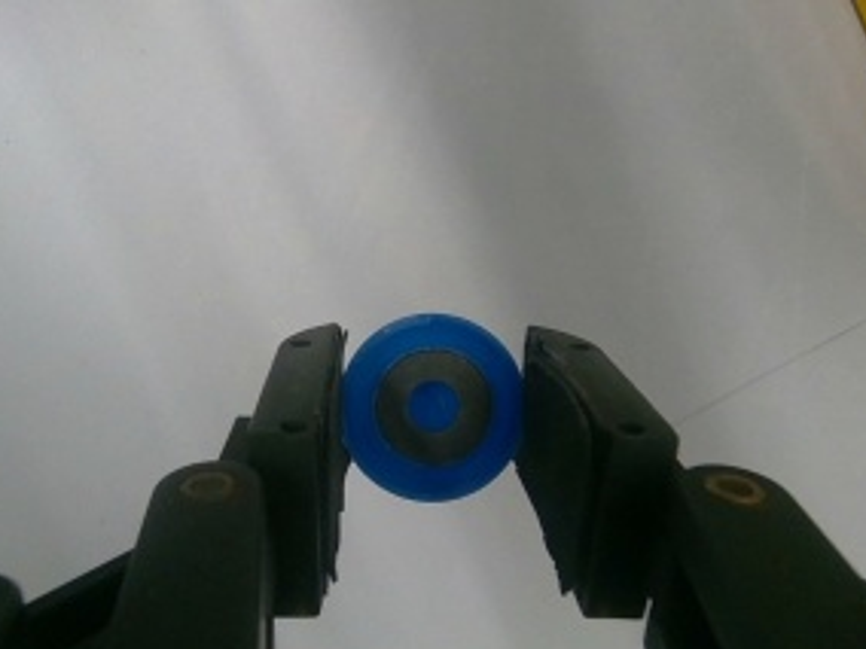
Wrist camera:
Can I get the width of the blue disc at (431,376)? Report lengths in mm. 24 millimetres
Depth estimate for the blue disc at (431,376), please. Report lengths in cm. 9.1 centimetres
